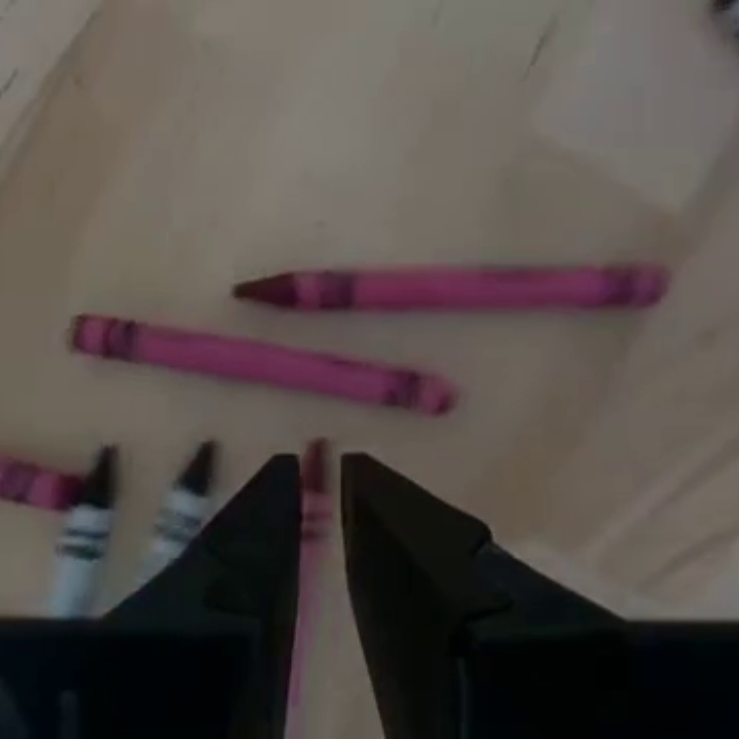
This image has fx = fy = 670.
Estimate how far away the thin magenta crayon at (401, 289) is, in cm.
14.9
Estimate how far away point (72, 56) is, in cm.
14.2
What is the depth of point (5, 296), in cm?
14.5
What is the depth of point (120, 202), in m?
0.144
